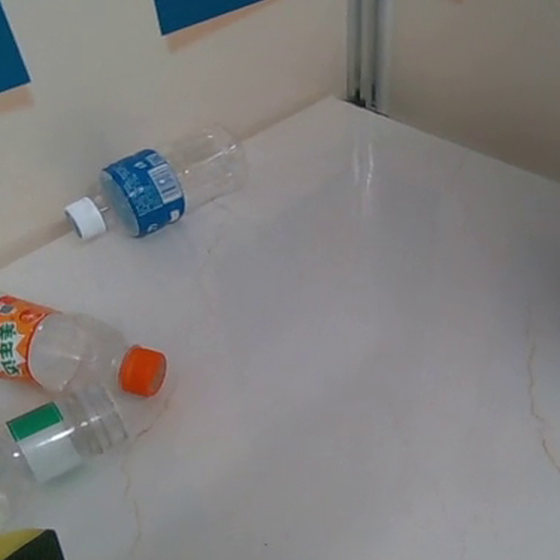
Suppose the orange-capped bottle at pixel (39,345) stays put and the gripper edges right from the camera's view. Does the gap between them shrink?
A) yes B) no
Answer: B
Would the left arm have the shorter reach to the green-labelled bottle at pixel (9,457), if arms stood at the photo's left and right edges?
A) yes B) no
Answer: A
